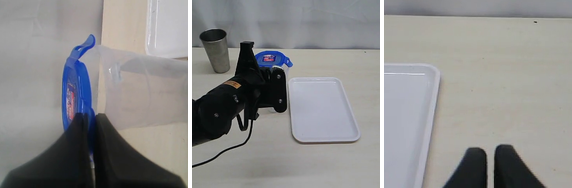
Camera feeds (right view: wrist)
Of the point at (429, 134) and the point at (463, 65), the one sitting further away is the point at (463, 65).
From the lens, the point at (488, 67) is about 532 mm away.
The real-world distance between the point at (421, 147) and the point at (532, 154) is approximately 123 mm.
